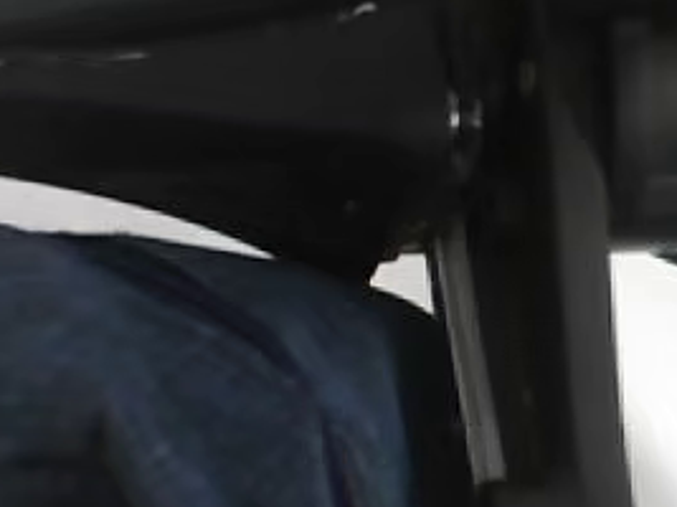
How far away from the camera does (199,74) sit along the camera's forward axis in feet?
0.54

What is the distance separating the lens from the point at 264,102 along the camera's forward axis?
0.16m

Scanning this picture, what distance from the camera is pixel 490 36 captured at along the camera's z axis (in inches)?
6.41

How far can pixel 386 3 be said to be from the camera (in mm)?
166

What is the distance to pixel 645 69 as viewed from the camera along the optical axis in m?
0.15
